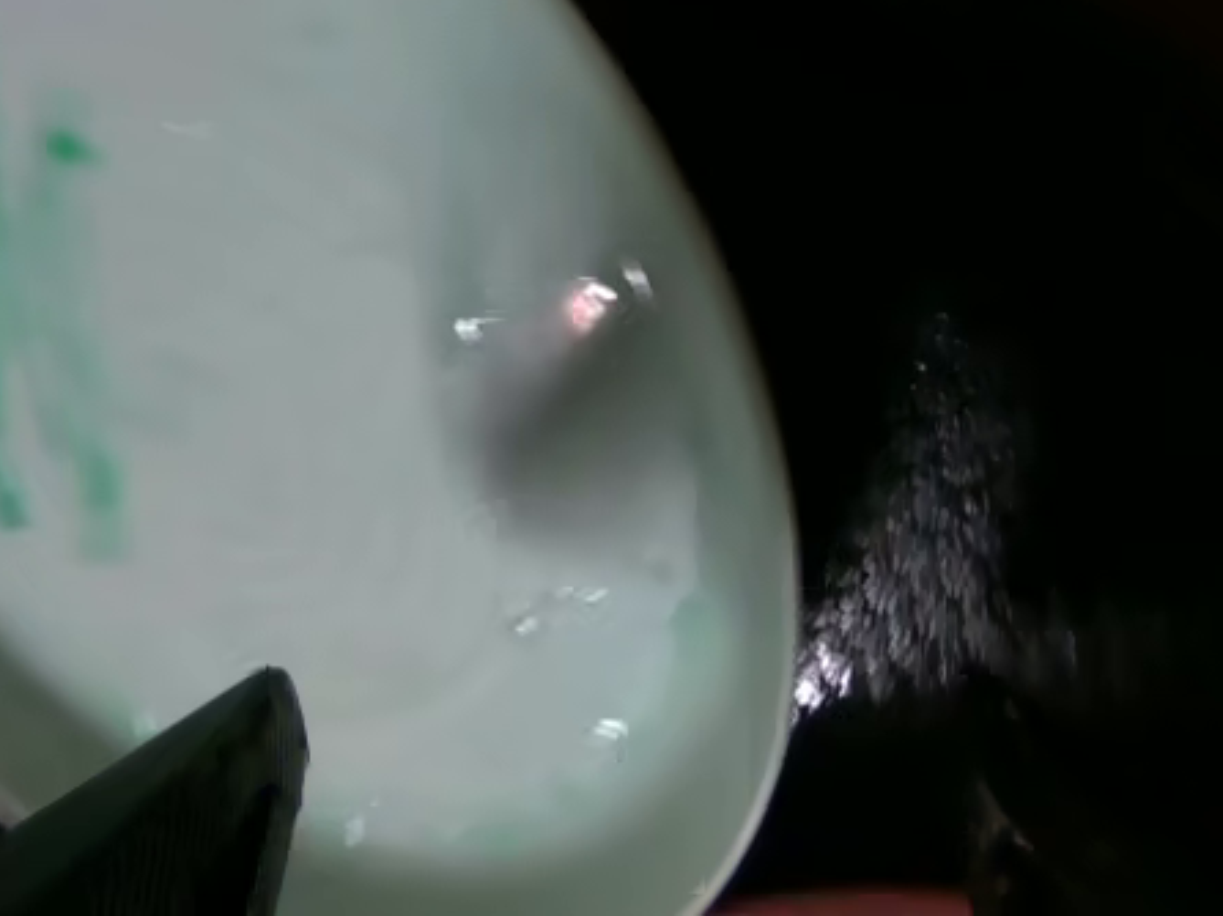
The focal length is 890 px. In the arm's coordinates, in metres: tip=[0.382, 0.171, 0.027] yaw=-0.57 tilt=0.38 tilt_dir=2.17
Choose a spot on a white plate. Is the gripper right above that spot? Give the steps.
White plate: pixel (212, 198)
Where the gripper would land: (660, 658)
Error right in the image ~ -0.063 m
Error up in the image ~ 0.055 m
Image right, in the arm's axes = (cos(yaw), sin(yaw)) = (cos(-0.57), sin(-0.57)) = (0.842, -0.540)
Image up, in the arm's axes = (-sin(yaw), cos(yaw)) = (0.540, 0.842)
Move = error right * image right + error up * image up = -0.063 * (0.842, -0.540) + 0.055 * (0.540, 0.842) = (-0.023, 0.080) m
Target = tip + move = (0.382, 0.171) + (-0.023, 0.080) = (0.359, 0.251) m
Length of the move = sqrt((-0.023)**2 + 0.080**2) = 0.083 m
Lined up (within 0.02 m)? 0.083 >= 0.02, so no
